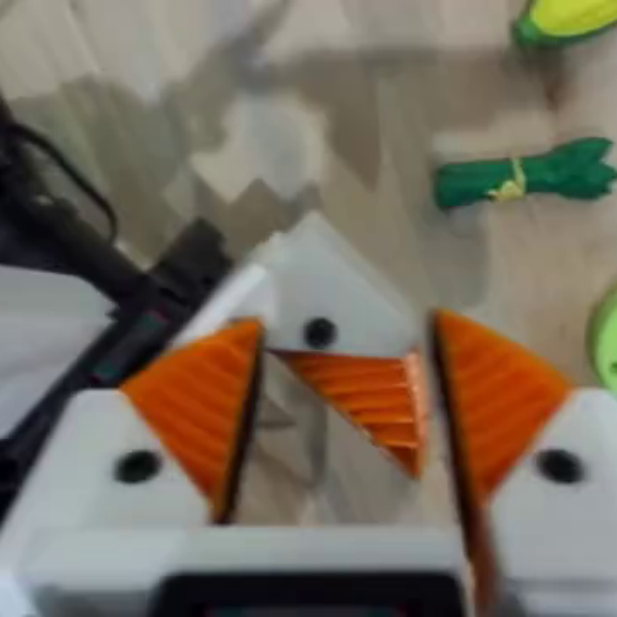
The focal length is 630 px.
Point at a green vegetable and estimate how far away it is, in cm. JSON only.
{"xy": [530, 177], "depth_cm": 34.2}
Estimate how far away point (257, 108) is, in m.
0.36
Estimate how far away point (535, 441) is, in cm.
13.1
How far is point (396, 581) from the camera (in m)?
0.10
